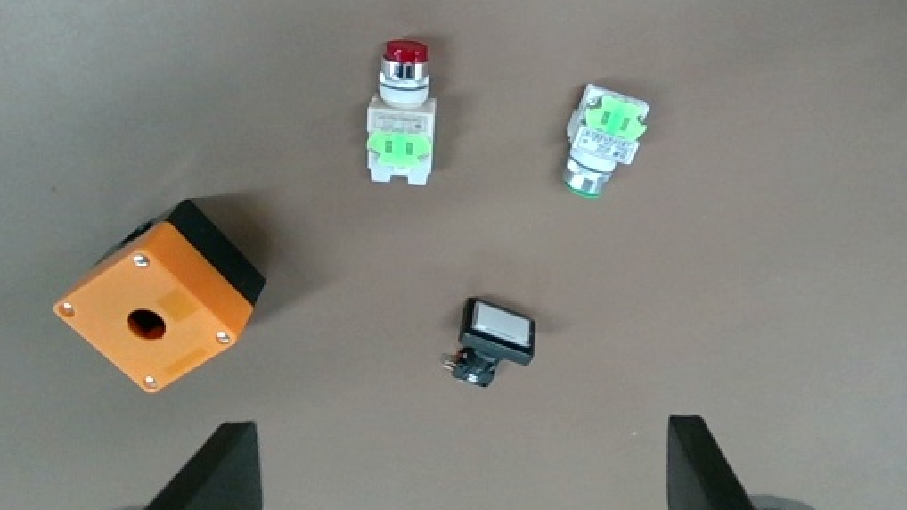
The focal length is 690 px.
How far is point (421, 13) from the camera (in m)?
0.389
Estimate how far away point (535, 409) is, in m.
0.511
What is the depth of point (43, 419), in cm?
49.5
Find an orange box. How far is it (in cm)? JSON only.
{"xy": [163, 300], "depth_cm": 38.7}
